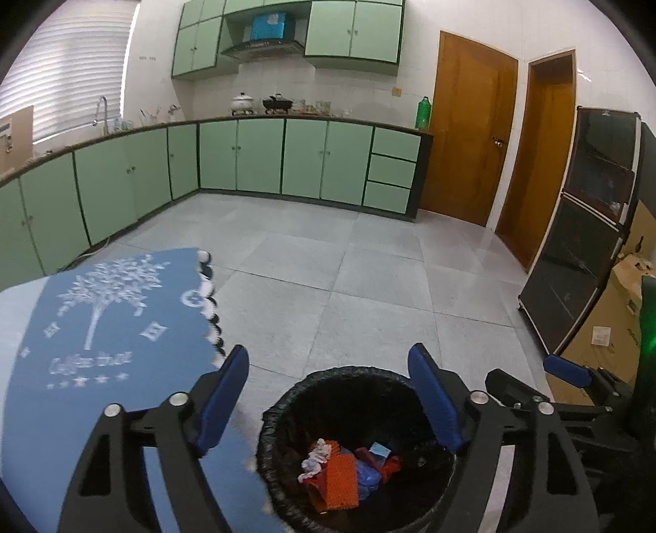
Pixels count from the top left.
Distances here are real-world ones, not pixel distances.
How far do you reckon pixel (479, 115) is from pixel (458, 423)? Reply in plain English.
Roughly 275.2 cm in a straight line.
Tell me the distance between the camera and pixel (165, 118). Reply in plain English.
Depth: 191.8 cm.
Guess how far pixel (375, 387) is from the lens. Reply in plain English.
Close to 44.4 cm.
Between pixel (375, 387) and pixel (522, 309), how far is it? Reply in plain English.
I'd say 126.5 cm.
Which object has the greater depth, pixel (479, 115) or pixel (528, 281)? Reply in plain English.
Pixel (479, 115), by depth.
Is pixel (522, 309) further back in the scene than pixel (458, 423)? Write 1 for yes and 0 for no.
1
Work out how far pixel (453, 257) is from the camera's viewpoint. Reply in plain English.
158.4 cm from the camera.
